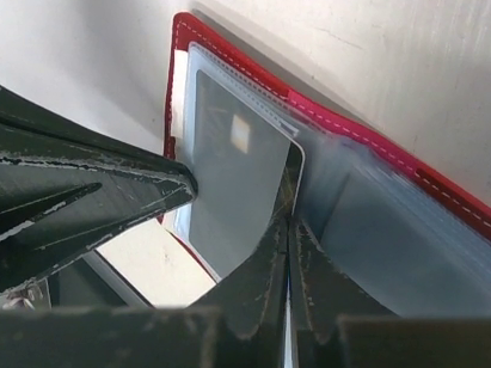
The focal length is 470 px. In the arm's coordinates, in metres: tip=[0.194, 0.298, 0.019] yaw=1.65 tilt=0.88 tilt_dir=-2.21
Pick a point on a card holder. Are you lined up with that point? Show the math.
Card holder: pixel (448, 258)
Spot straight below the gripper: (314, 217)
Gap right in the picture ≈ 0.049 m
Gap up in the picture ≈ 0.004 m
Picture right, in the arm's axes = (cos(yaw), sin(yaw)) = (cos(1.65), sin(1.65)) = (-0.079, 0.997)
Picture up, in the arm's axes = (-sin(yaw), cos(yaw)) = (-0.997, -0.079)
Move = gap right · picture right + gap up · picture up = 0.049 · (-0.079, 0.997) + 0.004 · (-0.997, -0.079) = (-0.008, 0.049) m
Goal = tip + move = (0.194, 0.298) + (-0.008, 0.049) = (0.186, 0.347) m
Length of the move = √((-0.008)² + 0.049²) = 0.050 m
Lined up (within 0.02 m)? 0.050 ≥ 0.02, so no
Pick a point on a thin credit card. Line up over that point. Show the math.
Thin credit card: pixel (246, 161)
Spot straight below the gripper: (314, 217)
Gap right in the picture ≈ -0.027 m
Gap up in the picture ≈ 0.015 m
Picture right, in the arm's axes = (cos(yaw), sin(yaw)) = (cos(1.65), sin(1.65)) = (-0.079, 0.997)
Picture up, in the arm's axes = (-sin(yaw), cos(yaw)) = (-0.997, -0.079)
Move = gap right · picture right + gap up · picture up = -0.027 · (-0.079, 0.997) + 0.015 · (-0.997, -0.079) = (-0.013, -0.028) m
Goal = tip + move = (0.194, 0.298) + (-0.013, -0.028) = (0.181, 0.270) m
Length of the move = √((-0.013)² + (-0.028)²) = 0.031 m
Lined up to begin with (within 0.02 m)? 0.031 ≥ 0.02, so no
